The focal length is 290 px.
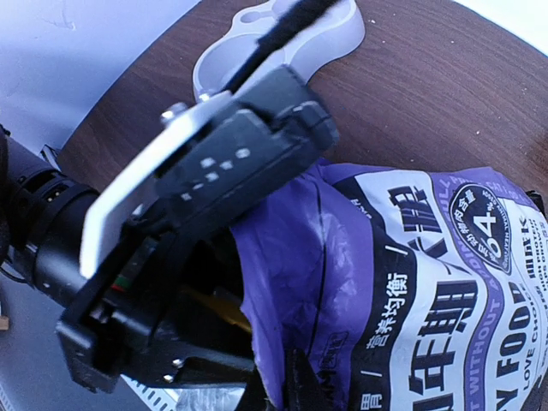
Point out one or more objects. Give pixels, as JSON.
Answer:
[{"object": "yellow plastic scoop", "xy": [220, 314]}]

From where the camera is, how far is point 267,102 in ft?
0.202

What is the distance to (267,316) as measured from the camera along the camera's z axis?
84 millimetres

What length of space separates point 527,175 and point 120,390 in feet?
2.009

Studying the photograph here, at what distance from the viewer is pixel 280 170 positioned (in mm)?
64

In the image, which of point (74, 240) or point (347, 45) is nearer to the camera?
point (74, 240)

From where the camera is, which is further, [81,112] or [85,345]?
[81,112]

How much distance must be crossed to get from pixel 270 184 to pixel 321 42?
1.201ft

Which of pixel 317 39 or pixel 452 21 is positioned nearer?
pixel 317 39

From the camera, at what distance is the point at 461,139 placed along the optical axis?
1.044 feet

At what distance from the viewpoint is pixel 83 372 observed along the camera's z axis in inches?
3.09

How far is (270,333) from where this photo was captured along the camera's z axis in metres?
0.081

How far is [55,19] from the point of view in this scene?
0.338m

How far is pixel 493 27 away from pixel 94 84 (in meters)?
0.782

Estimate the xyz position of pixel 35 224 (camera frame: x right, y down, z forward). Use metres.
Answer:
(-0.101, 0.009, 0.092)

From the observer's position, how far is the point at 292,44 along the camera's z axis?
34.7 centimetres

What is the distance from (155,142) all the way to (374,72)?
0.391m

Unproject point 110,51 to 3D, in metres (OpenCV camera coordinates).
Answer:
(-0.334, -0.303, 0.459)
